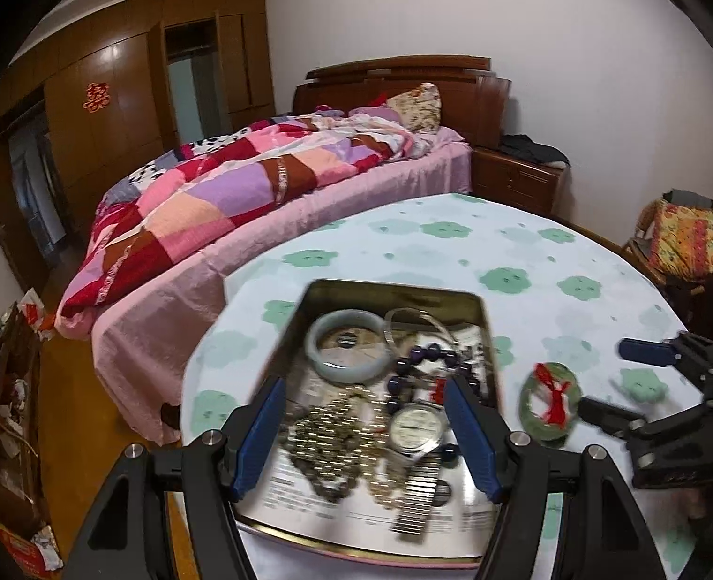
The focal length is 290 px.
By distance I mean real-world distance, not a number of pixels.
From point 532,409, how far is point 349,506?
150 mm

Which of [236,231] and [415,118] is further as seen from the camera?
[415,118]

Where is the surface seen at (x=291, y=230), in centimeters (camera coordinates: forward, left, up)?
(83.9, 19.5, 17.8)

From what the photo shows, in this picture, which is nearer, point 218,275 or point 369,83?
point 218,275

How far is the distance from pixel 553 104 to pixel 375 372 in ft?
6.27

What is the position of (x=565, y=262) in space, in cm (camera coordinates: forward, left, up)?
(31.1, -27.7, 4.1)

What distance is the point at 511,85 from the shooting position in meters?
1.27

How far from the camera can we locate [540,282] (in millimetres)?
287

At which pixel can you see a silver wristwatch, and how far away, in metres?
[415,427], 0.154 metres

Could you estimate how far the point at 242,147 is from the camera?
100.4cm

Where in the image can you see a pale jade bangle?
(347, 349)

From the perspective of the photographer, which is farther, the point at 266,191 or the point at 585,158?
the point at 585,158

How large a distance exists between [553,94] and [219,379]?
2011 mm

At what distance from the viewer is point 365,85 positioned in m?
1.80

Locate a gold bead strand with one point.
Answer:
(333,427)

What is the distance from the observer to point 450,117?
4.884 feet

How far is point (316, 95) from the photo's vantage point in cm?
217.1

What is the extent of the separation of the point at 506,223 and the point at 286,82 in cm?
332.7

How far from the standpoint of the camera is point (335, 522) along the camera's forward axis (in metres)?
0.12

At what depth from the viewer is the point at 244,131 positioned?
1803 mm
